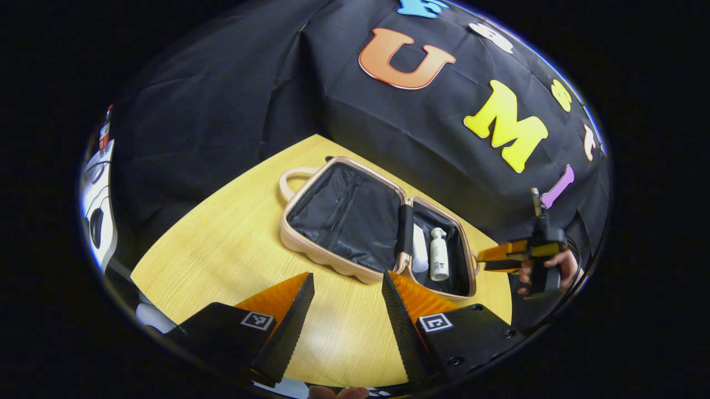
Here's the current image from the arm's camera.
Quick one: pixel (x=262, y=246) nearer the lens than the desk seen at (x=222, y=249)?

No.

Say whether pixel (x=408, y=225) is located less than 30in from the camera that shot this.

Yes.

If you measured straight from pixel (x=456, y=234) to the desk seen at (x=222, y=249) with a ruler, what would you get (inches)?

22.9in.

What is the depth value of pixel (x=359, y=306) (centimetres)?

23.5cm.

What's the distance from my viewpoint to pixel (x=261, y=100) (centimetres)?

46.2cm.

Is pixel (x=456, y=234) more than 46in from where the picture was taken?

No.

